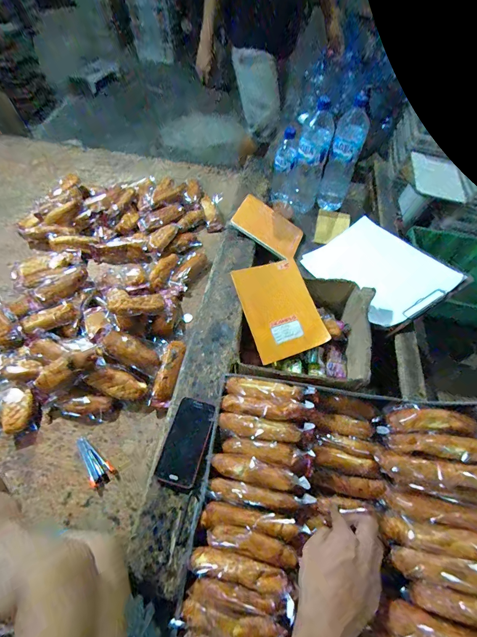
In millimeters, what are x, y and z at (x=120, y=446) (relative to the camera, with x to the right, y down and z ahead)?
(-241, 261, 584)

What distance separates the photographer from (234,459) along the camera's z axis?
44.7 centimetres

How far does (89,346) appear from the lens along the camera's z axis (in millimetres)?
632

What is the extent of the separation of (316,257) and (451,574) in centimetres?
72.4

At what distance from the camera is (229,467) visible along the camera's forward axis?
442 millimetres

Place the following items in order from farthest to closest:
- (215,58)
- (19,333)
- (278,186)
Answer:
(215,58), (278,186), (19,333)

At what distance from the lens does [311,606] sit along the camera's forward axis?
1.020 feet

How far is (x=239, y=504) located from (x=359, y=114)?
0.97m

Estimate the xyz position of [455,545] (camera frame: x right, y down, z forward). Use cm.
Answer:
(26.3, 27.5, 34.5)

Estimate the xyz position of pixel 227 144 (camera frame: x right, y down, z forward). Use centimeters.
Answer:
(-8.3, -135.3, 221.7)

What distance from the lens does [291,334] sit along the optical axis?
623 millimetres

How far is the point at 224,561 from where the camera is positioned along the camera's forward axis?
1.269 ft

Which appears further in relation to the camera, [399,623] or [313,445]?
[313,445]

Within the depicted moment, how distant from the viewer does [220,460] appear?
449mm

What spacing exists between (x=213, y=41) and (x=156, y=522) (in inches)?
76.03

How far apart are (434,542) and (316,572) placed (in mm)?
154

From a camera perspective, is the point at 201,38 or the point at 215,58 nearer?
the point at 201,38

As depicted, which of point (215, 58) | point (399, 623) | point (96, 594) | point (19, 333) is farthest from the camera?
point (215, 58)

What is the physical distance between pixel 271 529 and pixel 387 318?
0.48 metres

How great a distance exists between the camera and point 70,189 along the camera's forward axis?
0.94 m

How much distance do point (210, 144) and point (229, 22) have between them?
98.8 cm

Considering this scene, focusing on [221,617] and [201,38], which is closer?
[221,617]

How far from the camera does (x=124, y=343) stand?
0.63 m
